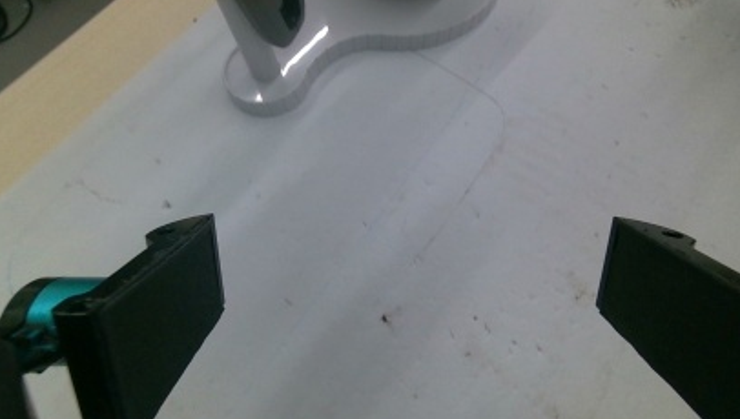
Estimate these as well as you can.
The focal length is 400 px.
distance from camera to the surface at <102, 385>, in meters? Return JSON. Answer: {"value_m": 0.057}
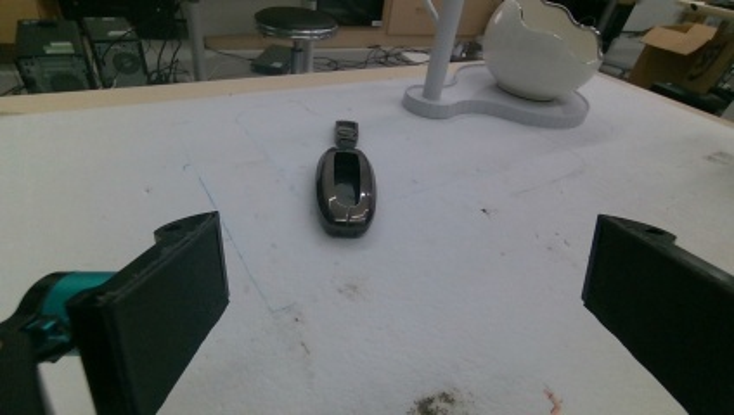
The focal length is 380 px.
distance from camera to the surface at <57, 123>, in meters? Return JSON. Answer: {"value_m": 0.295}
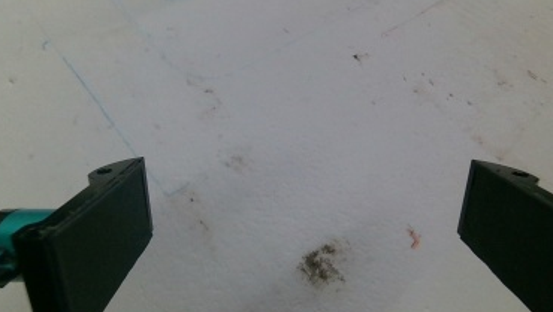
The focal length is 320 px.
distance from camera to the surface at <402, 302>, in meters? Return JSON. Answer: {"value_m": 0.161}
